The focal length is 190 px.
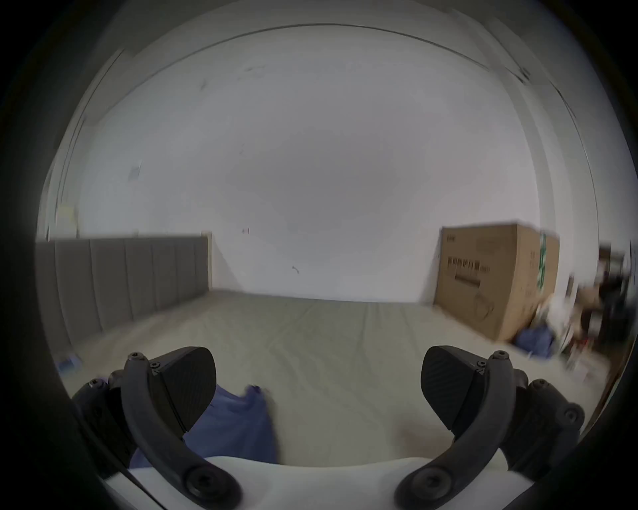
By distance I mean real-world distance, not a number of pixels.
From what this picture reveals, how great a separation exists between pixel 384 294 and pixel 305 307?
1.680ft

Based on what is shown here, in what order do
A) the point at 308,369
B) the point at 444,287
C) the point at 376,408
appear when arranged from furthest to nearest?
the point at 444,287, the point at 308,369, the point at 376,408

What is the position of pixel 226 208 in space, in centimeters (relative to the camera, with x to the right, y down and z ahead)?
(-60.6, -31.0, 111.3)

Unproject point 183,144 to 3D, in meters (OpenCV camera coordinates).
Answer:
(-1.094, -0.894, 1.077)

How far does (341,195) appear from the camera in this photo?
3.550 feet

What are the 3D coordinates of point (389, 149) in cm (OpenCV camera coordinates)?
(45.4, -68.3, 103.7)

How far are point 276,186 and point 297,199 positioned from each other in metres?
0.156

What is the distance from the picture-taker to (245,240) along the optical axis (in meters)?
1.126

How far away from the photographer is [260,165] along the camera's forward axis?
3.550 feet

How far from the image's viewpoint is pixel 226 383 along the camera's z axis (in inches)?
13.84

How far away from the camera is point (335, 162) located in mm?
1063

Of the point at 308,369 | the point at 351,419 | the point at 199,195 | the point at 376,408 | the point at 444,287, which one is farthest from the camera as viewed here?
the point at 199,195

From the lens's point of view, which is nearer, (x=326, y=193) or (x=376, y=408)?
(x=376, y=408)

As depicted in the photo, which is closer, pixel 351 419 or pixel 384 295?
pixel 351 419

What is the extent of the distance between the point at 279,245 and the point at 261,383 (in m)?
0.841

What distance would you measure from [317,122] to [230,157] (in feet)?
2.079

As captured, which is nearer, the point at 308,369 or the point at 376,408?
the point at 376,408

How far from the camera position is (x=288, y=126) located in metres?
1.050

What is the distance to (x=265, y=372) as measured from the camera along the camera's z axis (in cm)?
42.3

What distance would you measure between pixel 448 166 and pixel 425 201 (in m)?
0.350

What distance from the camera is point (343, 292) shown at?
113.0 cm

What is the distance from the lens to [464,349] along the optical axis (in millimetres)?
509

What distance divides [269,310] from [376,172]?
3.289 ft
